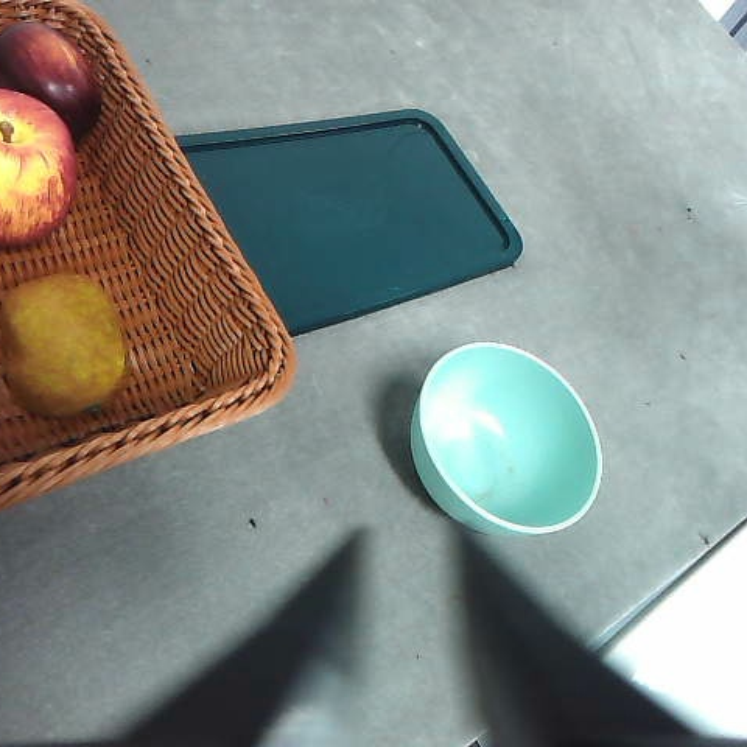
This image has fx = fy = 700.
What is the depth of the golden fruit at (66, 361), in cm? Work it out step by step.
Actual size ≈ 6.5 cm
Edge pixels: (45, 278), (79, 412)
Apparent size = √((79 - 45)² + (412 - 278)²) = 138 px
Depth = focal length × actual size / apparent size = 700 × 6.5 / 138 = 33.0 cm
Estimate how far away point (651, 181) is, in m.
0.71
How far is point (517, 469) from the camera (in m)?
0.46
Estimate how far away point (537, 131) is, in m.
0.67
